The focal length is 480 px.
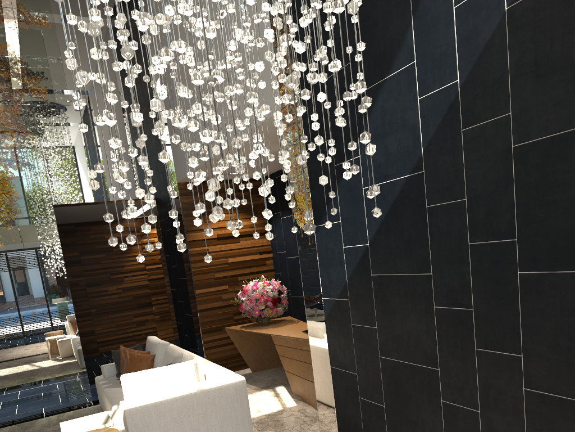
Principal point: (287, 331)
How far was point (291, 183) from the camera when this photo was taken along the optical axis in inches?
154

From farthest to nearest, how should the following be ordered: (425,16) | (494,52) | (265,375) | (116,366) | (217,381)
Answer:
1. (265,375)
2. (116,366)
3. (217,381)
4. (425,16)
5. (494,52)

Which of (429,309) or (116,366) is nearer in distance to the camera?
(429,309)

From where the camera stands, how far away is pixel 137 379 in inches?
157

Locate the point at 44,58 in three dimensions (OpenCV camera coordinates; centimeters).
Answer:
(-311, -349, 619)

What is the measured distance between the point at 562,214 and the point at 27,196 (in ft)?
20.7

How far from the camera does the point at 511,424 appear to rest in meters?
2.43

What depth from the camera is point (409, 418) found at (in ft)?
10.3

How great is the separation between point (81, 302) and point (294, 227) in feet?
28.3

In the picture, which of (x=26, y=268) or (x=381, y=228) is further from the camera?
(x=26, y=268)

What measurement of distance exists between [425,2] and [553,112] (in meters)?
0.96

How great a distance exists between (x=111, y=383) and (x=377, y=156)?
419 cm

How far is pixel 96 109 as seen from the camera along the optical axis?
24.1 ft

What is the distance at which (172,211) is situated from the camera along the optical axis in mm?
1897

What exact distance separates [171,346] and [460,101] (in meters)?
3.80

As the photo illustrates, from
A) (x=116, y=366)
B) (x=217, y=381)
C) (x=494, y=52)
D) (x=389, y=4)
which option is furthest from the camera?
(x=116, y=366)

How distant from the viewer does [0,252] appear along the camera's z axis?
6.96m

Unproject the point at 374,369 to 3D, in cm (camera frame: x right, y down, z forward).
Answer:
(61, 26, 339)

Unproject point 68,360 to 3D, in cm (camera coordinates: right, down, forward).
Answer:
(-339, 43, 751)

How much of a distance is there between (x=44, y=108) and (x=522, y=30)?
23.1 ft

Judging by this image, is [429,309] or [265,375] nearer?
[429,309]

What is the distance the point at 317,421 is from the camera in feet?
15.8

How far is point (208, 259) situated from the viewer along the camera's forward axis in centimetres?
220
